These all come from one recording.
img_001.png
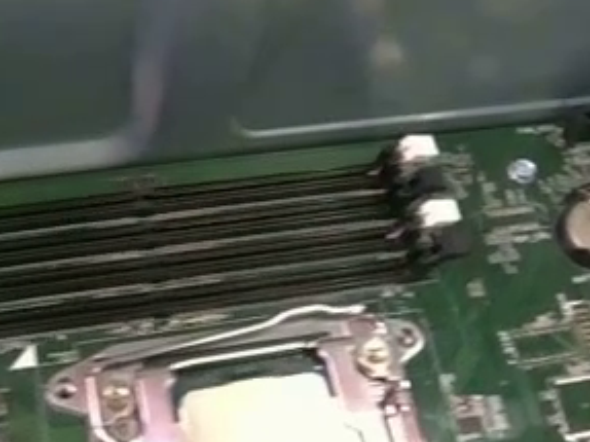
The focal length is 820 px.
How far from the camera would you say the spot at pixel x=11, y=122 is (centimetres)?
20.9
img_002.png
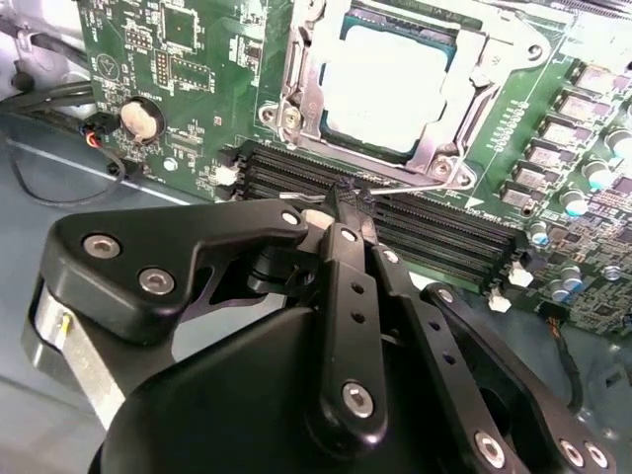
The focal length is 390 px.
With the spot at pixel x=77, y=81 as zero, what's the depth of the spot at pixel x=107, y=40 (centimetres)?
-3.8
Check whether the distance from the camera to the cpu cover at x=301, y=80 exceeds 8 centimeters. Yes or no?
Yes.
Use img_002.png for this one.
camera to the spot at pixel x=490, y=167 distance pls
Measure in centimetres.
16.9
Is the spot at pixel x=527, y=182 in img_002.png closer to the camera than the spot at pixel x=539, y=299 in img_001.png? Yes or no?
Yes.
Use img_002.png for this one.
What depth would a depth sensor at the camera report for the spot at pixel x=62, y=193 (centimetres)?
21.1
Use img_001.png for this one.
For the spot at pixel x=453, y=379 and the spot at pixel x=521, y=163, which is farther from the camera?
spot at pixel x=521, y=163
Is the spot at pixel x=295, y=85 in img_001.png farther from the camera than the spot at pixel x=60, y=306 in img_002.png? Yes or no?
Yes.
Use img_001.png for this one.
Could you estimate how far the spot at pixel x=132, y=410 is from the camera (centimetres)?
19.9
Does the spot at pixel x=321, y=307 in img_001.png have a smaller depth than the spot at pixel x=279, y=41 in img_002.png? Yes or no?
No.
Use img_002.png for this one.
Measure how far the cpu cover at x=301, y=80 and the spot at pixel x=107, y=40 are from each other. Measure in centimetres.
9.8
